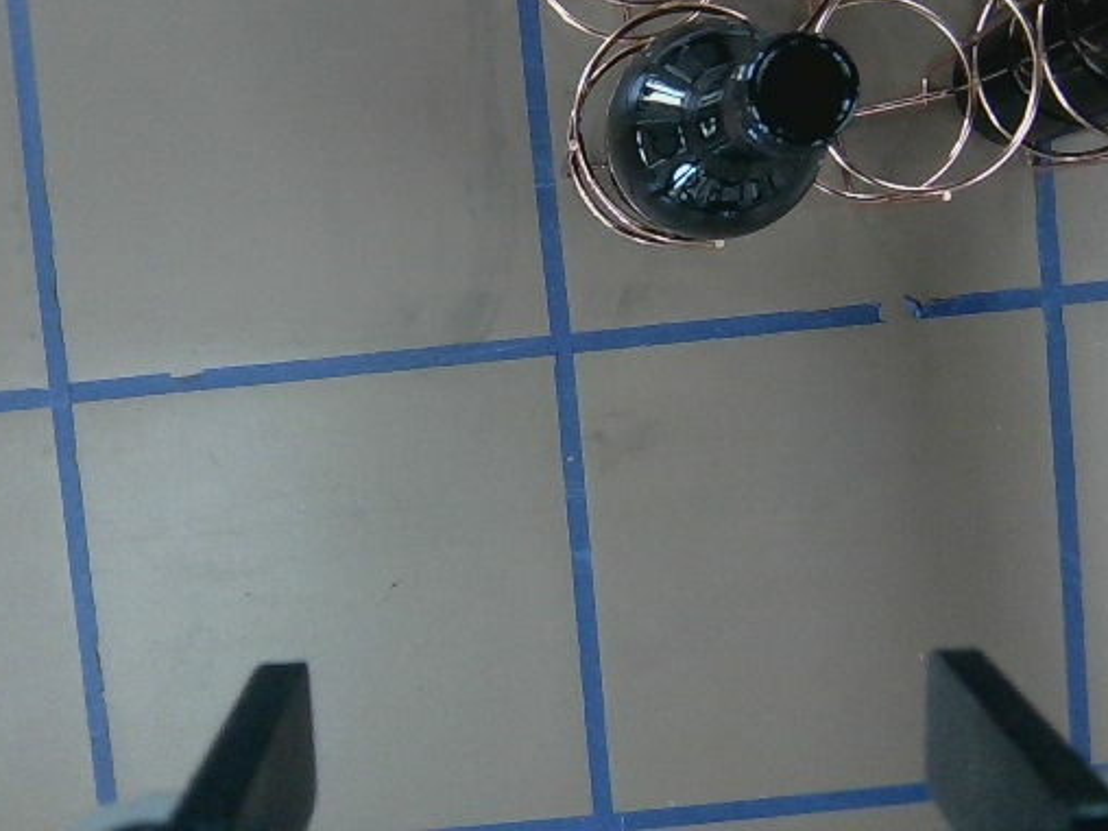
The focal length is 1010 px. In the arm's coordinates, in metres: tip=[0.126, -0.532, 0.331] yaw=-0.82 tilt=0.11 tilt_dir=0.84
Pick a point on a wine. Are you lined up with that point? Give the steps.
Wine: at (696, 155)
Going straight down, the gripper lands at: (571, 436)
Error right in the image ~ 0.035 m
Error up in the image ~ 0.106 m
Image right, in the arm's axes = (cos(yaw), sin(yaw)) = (cos(-0.82), sin(-0.82)) = (0.682, -0.731)
Image up, in the arm's axes = (-sin(yaw), cos(yaw)) = (0.731, 0.682)
Move = error right * image right + error up * image up = 0.035 * (0.682, -0.731) + 0.106 * (0.731, 0.682) = (0.101, 0.047) m
New position = tip + move = (0.126, -0.532) + (0.101, 0.047) = (0.227, -0.485) m
Length of the move = sqrt(0.101**2 + 0.047**2) = 0.111 m
Lined up (within 0.02 m)? 0.111 >= 0.02, so no
